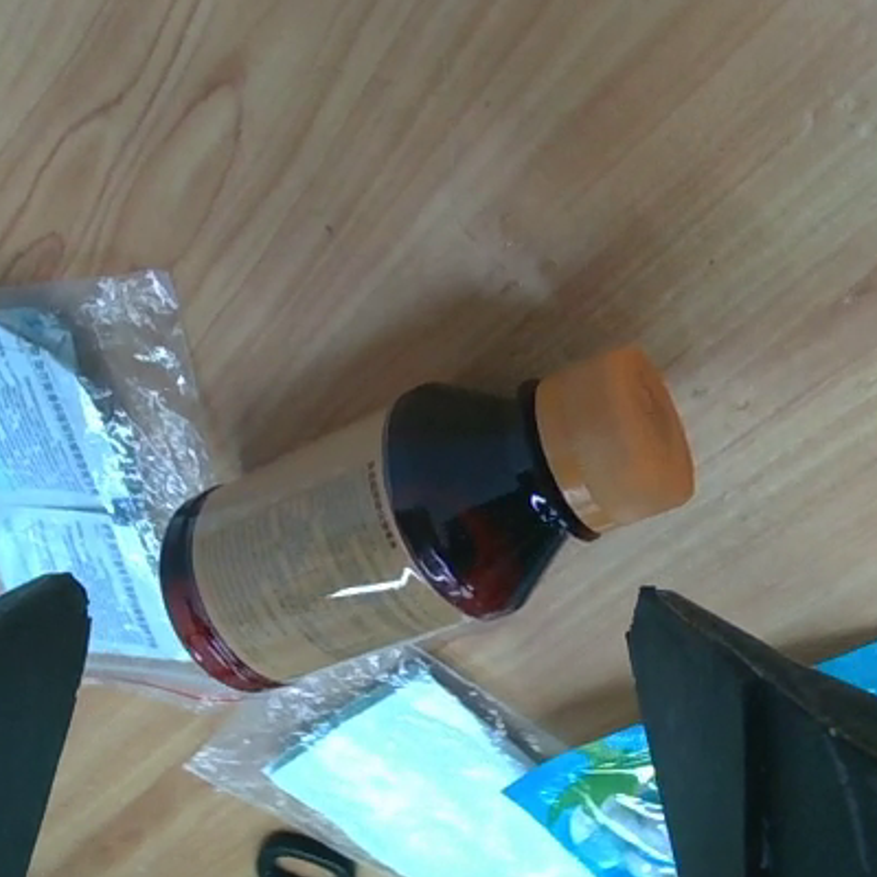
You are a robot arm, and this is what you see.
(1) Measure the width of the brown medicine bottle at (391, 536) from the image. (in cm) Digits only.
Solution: 3.9
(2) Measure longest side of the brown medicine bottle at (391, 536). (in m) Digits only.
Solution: 0.102
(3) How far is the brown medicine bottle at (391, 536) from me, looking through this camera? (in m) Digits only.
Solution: 0.159
